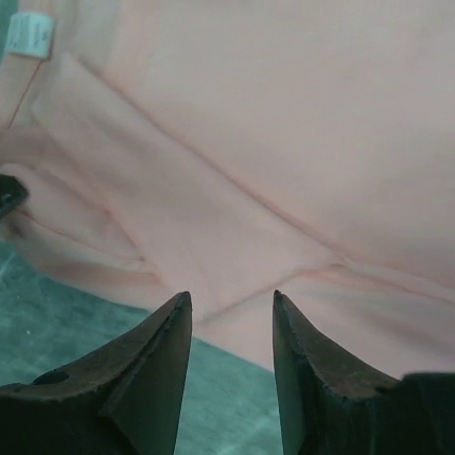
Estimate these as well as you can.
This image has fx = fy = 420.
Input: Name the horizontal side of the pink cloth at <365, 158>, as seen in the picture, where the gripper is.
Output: left
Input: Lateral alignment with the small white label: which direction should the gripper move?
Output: left
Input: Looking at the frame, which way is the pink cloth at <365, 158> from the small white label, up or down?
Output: down
